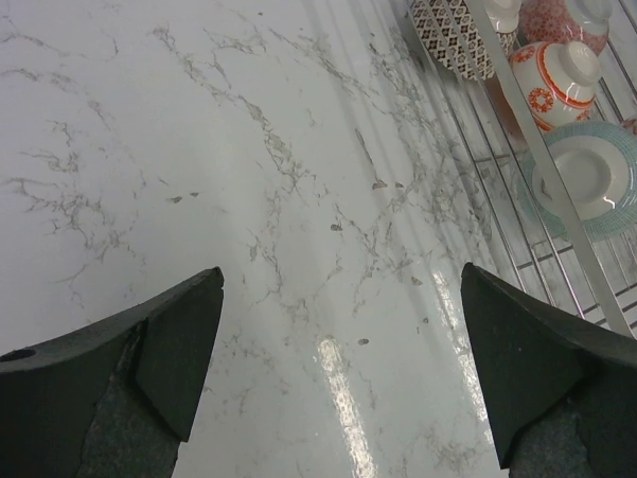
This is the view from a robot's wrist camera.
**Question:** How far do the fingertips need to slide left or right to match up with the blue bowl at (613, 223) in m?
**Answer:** To line the gripper up with the blue bowl at (613, 223), it needs to move 0.225 m to the right.

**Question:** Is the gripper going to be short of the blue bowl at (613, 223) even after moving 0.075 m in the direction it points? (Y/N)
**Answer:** Y.

